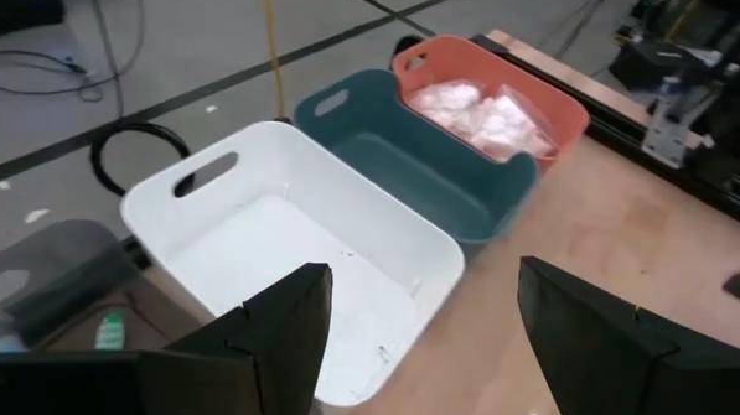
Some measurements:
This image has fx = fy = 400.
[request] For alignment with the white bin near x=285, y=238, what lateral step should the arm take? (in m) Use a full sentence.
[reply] To line the gripper up with the white bin near x=285, y=238, it needs to move 0.098 m to the left.
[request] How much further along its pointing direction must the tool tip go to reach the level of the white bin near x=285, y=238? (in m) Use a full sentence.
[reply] In the gripper's forward direction, the gap from the tips to the white bin near x=285, y=238 measures 0.218 m.
